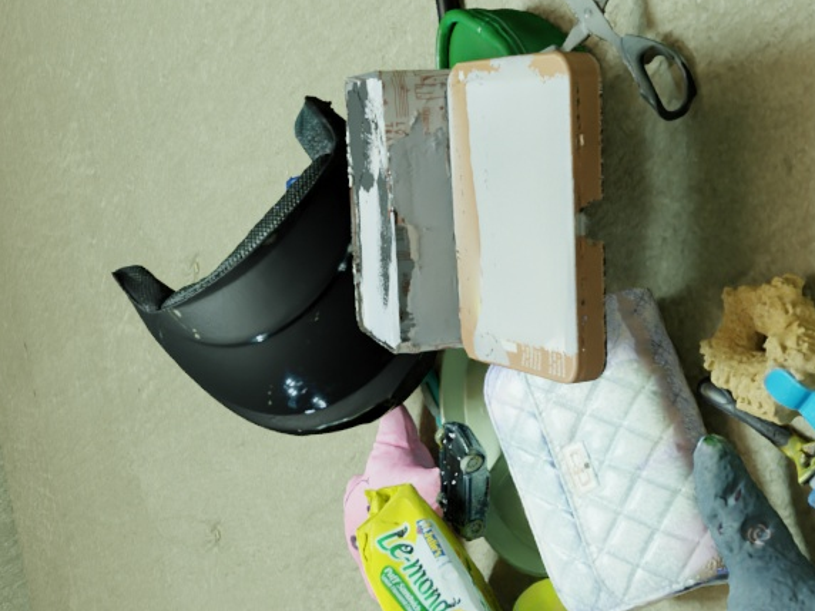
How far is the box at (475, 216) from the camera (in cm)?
79.1
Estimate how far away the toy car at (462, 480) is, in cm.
101.6
